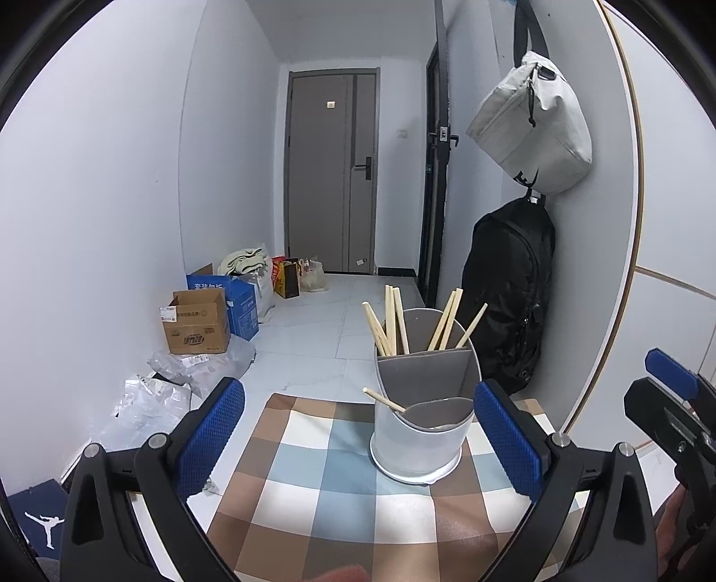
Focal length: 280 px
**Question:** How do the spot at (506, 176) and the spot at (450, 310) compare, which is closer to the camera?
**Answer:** the spot at (450, 310)

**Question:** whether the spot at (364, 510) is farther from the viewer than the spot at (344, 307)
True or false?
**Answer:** false

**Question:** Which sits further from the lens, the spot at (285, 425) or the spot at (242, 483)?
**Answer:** the spot at (285, 425)

